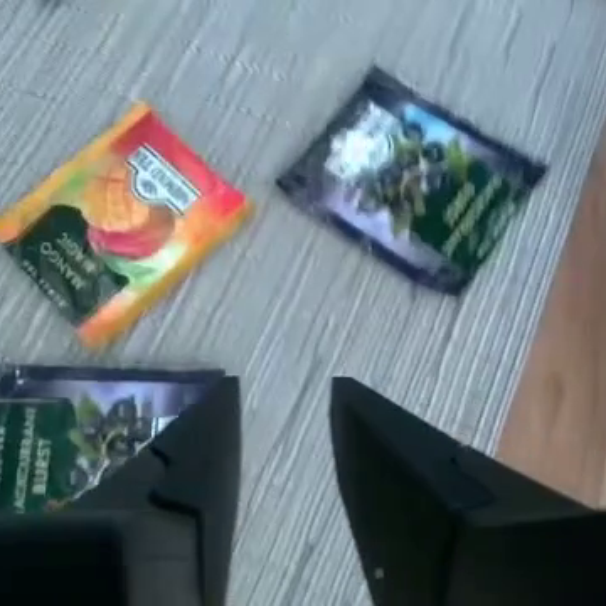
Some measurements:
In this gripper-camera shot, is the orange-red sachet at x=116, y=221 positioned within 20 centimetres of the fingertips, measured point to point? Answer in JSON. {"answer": true}
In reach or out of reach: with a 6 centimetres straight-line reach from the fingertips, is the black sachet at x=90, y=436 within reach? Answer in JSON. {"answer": false}
